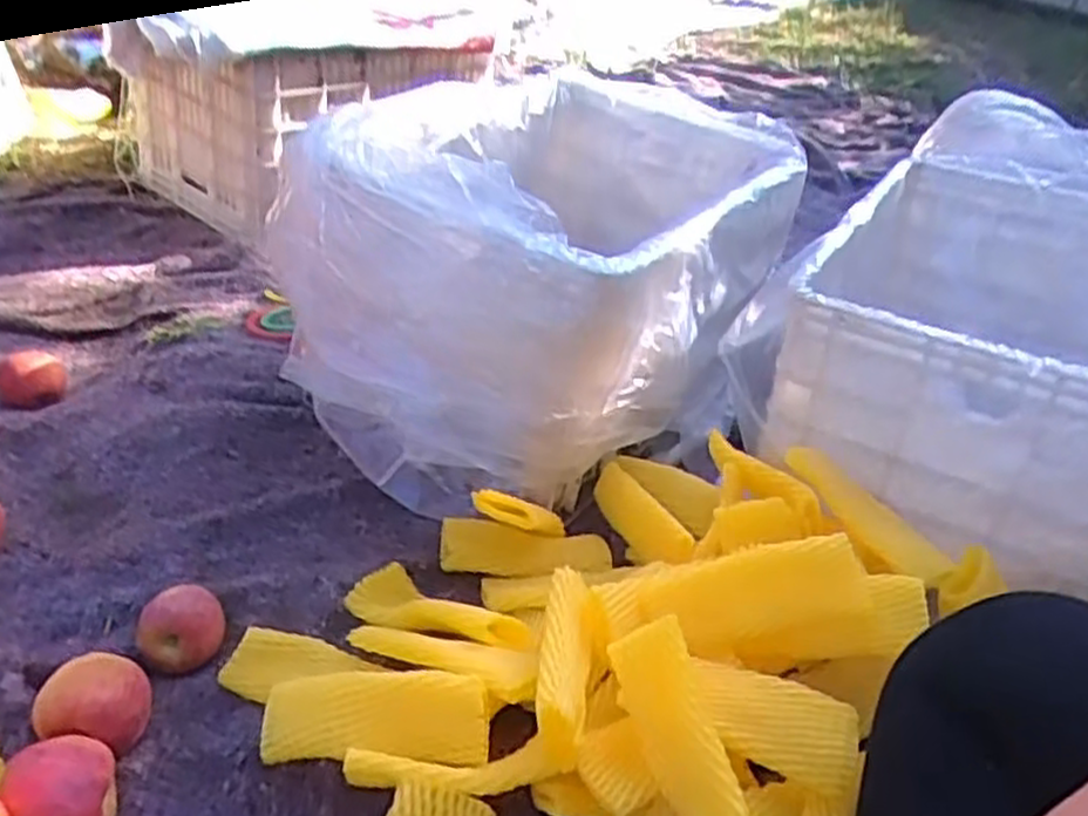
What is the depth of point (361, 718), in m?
0.594
